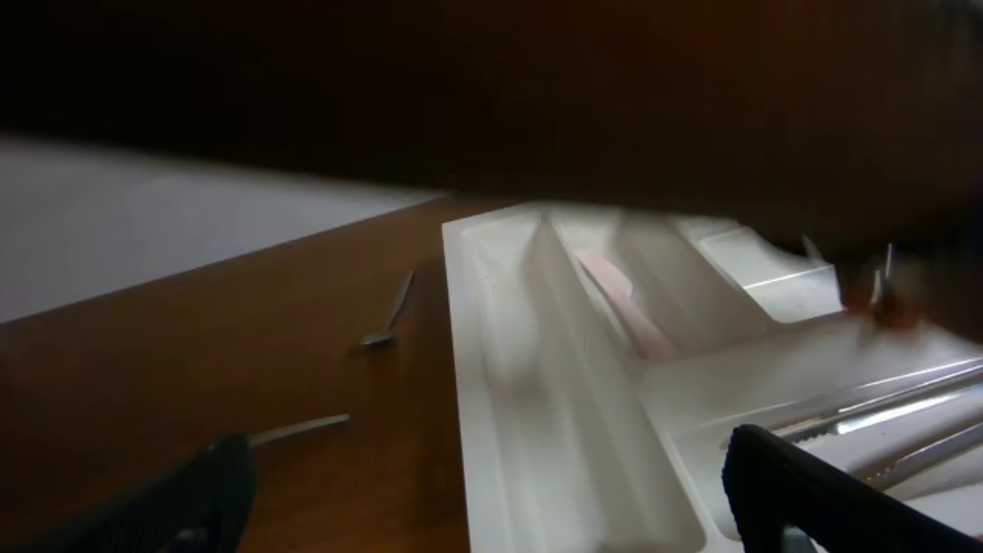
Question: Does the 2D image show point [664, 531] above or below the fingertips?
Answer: below

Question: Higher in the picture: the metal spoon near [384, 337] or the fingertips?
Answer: the metal spoon near [384, 337]

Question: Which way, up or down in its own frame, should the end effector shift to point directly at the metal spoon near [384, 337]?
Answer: down

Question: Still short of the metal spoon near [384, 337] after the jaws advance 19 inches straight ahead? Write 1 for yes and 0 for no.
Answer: 0

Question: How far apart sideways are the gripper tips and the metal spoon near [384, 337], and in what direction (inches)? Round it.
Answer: 4 inches to the left

